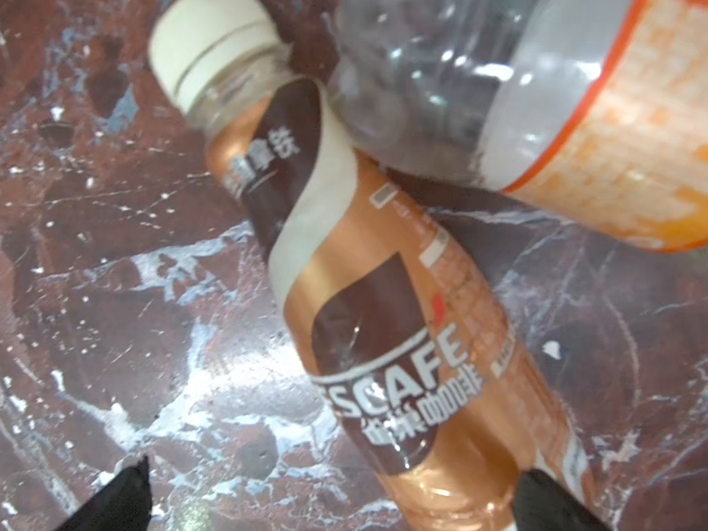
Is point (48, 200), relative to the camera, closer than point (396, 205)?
No

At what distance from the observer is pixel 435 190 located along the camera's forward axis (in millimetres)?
135

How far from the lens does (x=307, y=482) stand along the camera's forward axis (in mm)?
176

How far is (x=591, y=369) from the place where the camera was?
15.1 centimetres

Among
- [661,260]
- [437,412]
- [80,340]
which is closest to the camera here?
[437,412]

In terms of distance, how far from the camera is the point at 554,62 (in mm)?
72

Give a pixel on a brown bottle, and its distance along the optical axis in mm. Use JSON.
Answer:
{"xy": [399, 345], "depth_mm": 97}

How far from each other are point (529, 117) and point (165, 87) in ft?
0.318

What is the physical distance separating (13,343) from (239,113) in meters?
0.155

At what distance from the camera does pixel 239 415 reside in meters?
0.168

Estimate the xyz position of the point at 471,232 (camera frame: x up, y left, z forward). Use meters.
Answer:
(0.011, -0.040, 0.139)

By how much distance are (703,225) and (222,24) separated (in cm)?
11.8

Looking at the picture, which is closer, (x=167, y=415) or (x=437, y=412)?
(x=437, y=412)

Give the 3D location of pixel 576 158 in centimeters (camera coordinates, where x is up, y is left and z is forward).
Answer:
(1.9, -4.1, 7.6)

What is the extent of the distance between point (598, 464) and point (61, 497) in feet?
0.825

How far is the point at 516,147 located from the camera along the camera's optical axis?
79 mm

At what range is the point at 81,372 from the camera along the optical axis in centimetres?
16.7

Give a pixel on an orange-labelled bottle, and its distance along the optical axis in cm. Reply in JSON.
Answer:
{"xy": [627, 91], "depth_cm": 7.0}

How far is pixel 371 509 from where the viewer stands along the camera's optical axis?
17.9cm
